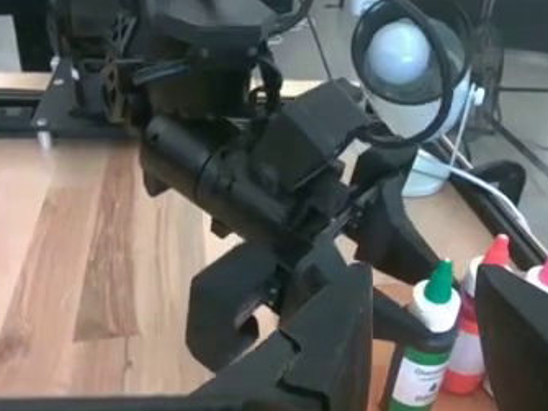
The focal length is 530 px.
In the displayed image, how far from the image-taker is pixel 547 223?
200.5 cm

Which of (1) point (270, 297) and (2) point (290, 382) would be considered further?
(1) point (270, 297)

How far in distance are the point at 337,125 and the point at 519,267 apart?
28.0 centimetres

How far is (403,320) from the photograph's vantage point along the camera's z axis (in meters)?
0.27

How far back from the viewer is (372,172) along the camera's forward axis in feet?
1.07

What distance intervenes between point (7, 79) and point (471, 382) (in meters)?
0.63

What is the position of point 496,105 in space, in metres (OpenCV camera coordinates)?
(1.171, -0.528, 2.644)

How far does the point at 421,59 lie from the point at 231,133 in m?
0.23

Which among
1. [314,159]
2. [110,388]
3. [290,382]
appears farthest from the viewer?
[110,388]

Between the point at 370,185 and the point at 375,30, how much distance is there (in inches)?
8.20

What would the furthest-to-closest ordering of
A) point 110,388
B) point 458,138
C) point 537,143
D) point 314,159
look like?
point 537,143 > point 458,138 > point 110,388 > point 314,159

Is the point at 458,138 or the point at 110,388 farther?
the point at 458,138

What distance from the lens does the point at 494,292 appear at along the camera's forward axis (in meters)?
0.09

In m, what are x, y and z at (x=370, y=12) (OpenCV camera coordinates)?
(0.087, -0.174, 0.467)

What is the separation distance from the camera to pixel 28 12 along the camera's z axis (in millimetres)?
905

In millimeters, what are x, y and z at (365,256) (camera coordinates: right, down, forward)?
(59, 32, 334)

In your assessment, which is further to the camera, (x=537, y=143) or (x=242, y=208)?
(x=537, y=143)

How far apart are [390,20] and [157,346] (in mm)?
332

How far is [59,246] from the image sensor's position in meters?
0.46

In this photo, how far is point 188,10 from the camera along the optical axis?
10.86 inches

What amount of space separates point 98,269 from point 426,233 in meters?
0.28

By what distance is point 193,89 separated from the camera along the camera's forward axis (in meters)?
0.30

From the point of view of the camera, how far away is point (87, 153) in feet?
1.91
